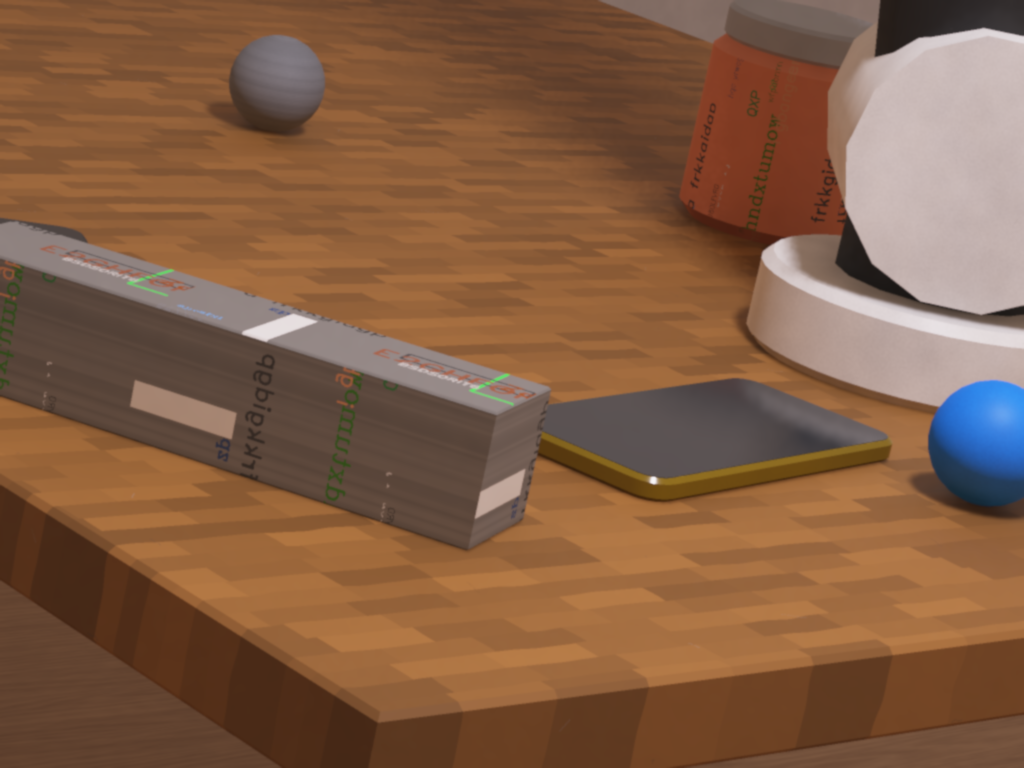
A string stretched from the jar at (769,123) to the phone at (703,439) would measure 0.37 meters.
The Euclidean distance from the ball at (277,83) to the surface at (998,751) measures 1.60 meters.
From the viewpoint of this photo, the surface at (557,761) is 0.93 meters away.
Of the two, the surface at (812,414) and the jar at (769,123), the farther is the jar at (769,123).
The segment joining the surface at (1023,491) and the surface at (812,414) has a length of 0.09 meters.
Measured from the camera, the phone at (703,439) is 1.16 meters away.
